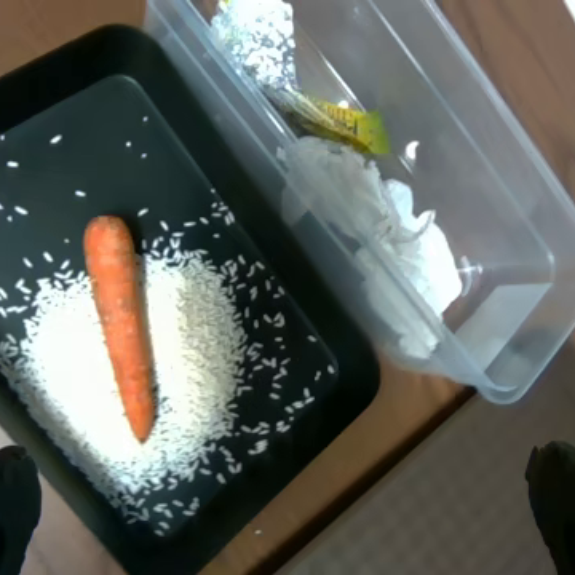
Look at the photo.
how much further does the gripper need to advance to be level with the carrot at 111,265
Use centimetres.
around 19.2 cm

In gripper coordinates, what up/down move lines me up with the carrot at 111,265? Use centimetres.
4.3 cm down

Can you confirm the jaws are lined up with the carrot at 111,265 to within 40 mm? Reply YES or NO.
NO

